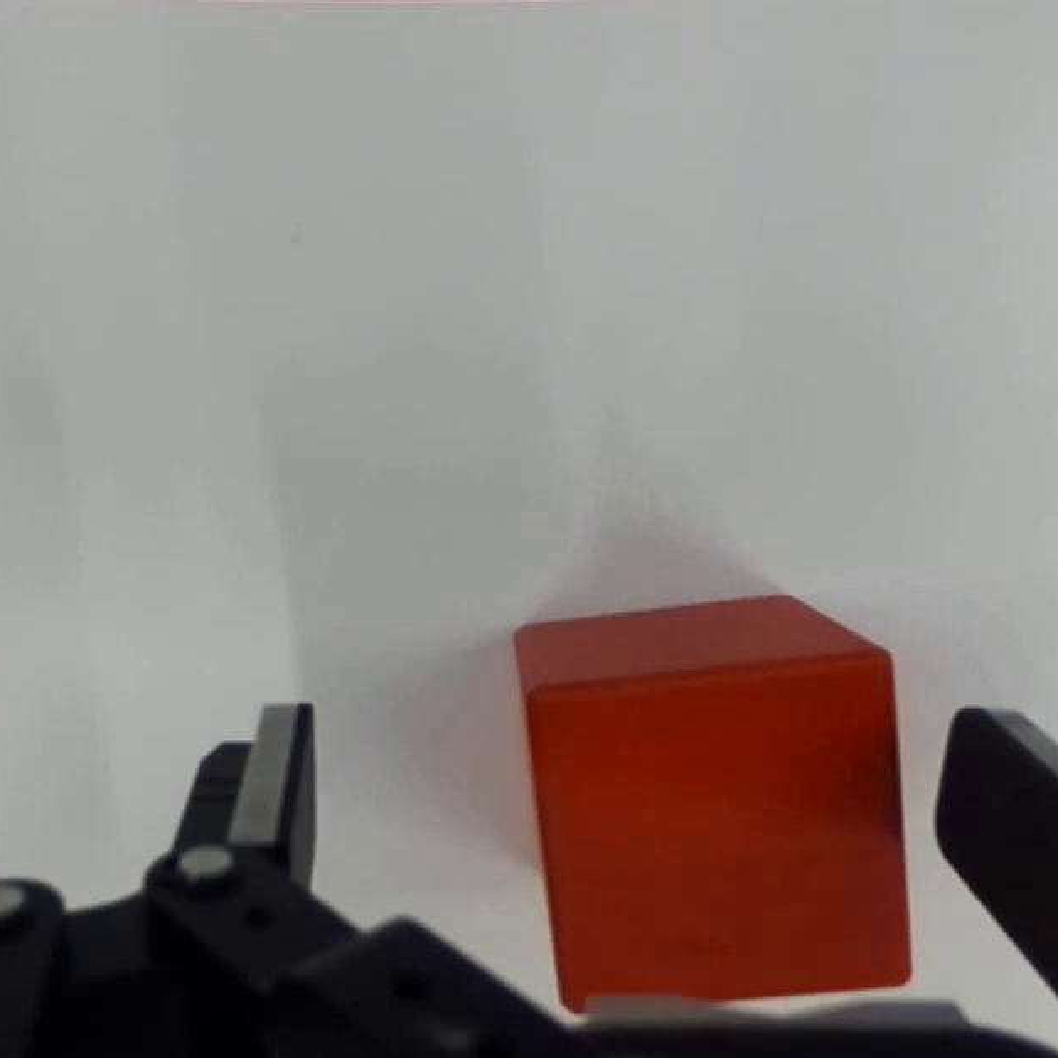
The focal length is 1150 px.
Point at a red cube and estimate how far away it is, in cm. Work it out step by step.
Location: (725, 834)
Opposite edges: (534, 817), (900, 785)
Size in pixels = √((900 − 534)² + (817 − 785)²) = 367 px
Actual size ≈ 5.0 cm
Distance from the camera = focal length × actual size ÷ size in pixels = 1150 × 5.0 ÷ 367 = 15.7 cm
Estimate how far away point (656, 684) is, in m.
0.158
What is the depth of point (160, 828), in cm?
21.9
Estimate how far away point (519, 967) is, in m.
0.220
